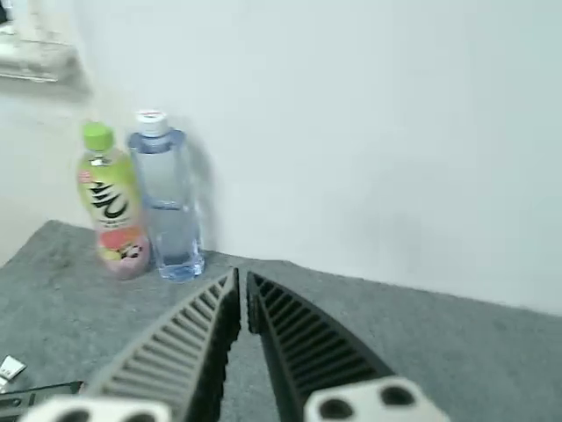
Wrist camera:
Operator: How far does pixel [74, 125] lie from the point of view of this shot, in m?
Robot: About 0.509 m
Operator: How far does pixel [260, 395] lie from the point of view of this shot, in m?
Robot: About 0.421 m
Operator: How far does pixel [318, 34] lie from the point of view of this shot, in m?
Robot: About 0.387 m
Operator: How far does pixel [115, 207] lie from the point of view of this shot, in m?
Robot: About 0.452 m
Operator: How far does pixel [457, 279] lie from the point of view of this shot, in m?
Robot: About 0.525 m
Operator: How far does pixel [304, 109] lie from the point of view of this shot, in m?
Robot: About 0.433 m
